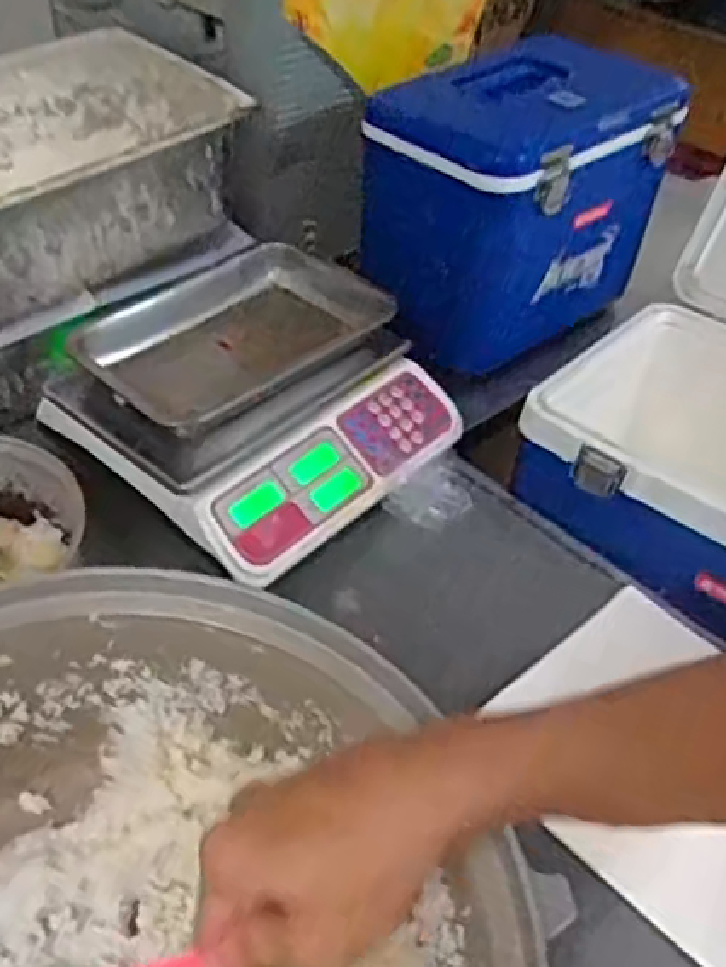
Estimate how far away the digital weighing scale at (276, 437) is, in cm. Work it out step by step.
Edge pixels: (132, 488), (387, 293)
Actual size ≈ 33.5 cm
Size in the image = sqrt((387 - 132)^2 + (488 - 293)^2) = 321 px
Focal length ≈ 960 px
Depth = focal length * actual size / size in the image = 960 * 33.5 / 321 = 100.2 cm
